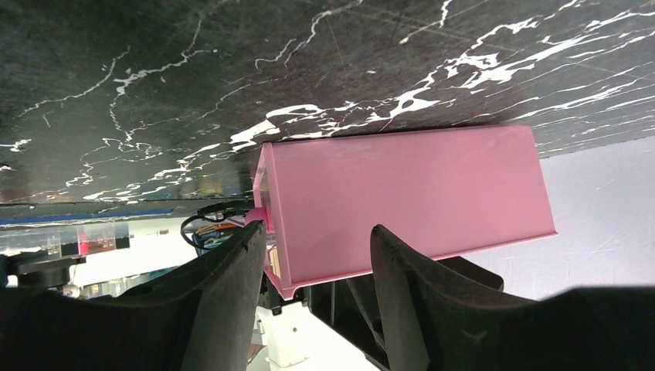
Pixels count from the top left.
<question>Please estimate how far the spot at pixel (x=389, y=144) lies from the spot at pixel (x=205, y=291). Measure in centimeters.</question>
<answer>13.5</answer>
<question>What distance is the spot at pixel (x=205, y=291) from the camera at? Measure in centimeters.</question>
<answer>7.4</answer>
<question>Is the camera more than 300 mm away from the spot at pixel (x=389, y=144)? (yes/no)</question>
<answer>No</answer>
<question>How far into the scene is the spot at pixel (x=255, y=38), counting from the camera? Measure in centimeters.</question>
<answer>7.6</answer>
